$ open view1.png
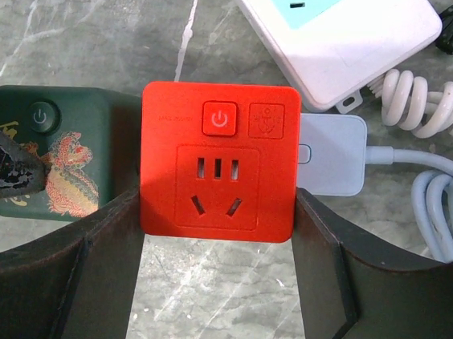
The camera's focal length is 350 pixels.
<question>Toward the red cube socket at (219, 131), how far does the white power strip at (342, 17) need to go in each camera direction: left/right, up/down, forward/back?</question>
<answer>left: 2.4 inches; down: 2.5 inches; back: 2.1 inches</answer>
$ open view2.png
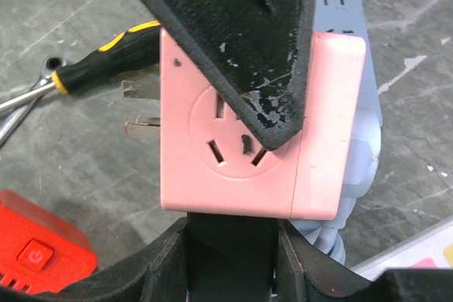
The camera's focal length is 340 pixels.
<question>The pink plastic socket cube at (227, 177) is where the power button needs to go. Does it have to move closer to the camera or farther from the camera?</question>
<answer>closer</answer>
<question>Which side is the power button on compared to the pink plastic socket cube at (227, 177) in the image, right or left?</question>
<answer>left</answer>
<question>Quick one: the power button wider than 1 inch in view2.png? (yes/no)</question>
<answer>no</answer>
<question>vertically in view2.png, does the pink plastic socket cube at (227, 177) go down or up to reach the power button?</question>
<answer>down</answer>
